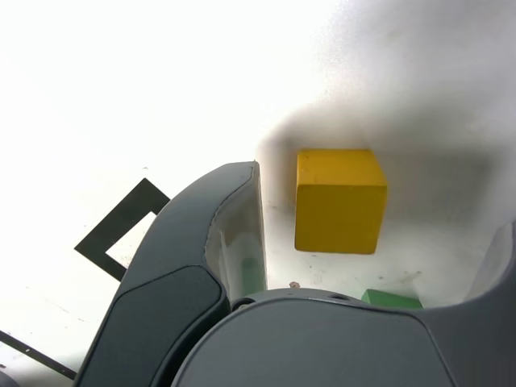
Ranking the objects by how close they appear to the image's bottom edge, closest first, does the thin black strip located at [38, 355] rank above the yellow cube located at [341, 197]? Yes
If this image were a map with north pointing down, which of the thin black strip or the yellow cube located at [341, 197] would lie further north? The thin black strip
If the box drawn around the yellow cube located at [341, 197] is expanded until it covers the thin black strip too, which vertical edge of the box stays where it was, the left or right one? Right
Leave the rightmost of the two items and take the other. Which one gets taken, the yellow cube located at [341, 197] or the thin black strip? The thin black strip
Does the thin black strip fail to be farther from the lens than the yellow cube located at [341, 197]? No
If the camera moved only as far as the thin black strip is away, would it still fall short of the yellow cube located at [341, 197]? No
